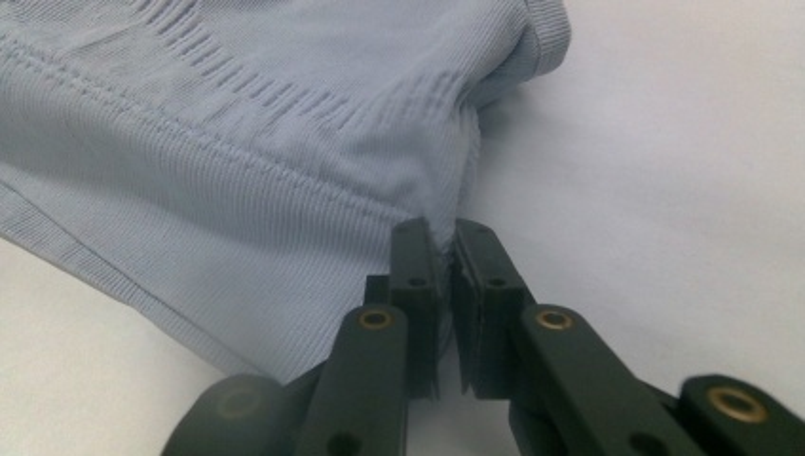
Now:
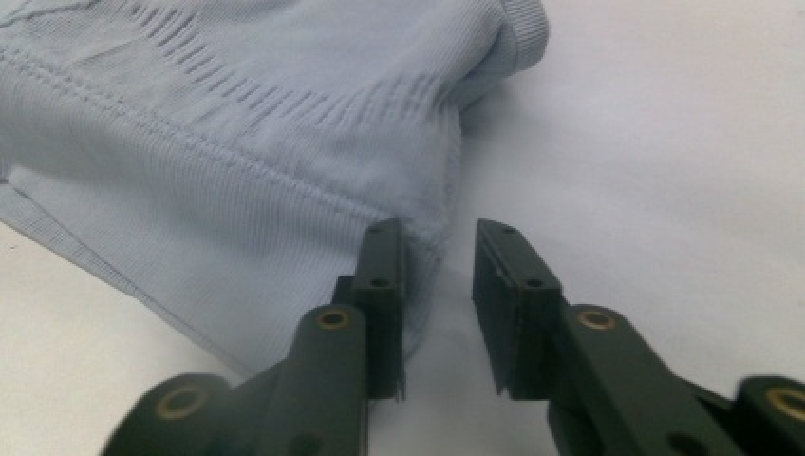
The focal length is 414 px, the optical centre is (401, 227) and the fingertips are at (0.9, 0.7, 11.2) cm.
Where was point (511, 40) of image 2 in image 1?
[534, 42]
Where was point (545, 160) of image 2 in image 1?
[560, 164]
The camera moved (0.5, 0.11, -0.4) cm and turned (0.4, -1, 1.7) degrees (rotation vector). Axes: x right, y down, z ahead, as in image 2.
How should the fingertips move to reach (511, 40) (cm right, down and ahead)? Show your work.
In image 1: (534, 42)
Lens distortion: small
Without the rotation = (534, 42) rotated by (-0.4, 1, -1.7) degrees = (536, 40)
Shift in x = 536 - 511 = 25 px
Pixels from centre = 536 - 401 = 135 px
Depth = (focal length * move right - pixels from centre * move ahead) / shift = (414 * 0.5 - 135 * (-0.4)) / 25 = (207 - (-54)) / 25 = 261 / 25 = 10.4 cm
Right of the camera = (x - centre x) * depth / focal length = (511 - 401) * 10.4 / 414 = 2.8 cm
Down from the camera = (y - centre y) * depth / focal length = (40 - 227) * 10.4 / 414 = -4.7 cm
Offset = (right, down, depth) - fingertips = (2.8, -4.7, 10.4) - (0.9, 0.7, 11.2) = (1.9, -5.4, -0.8) cm
Is that point where the fingertips would close? no
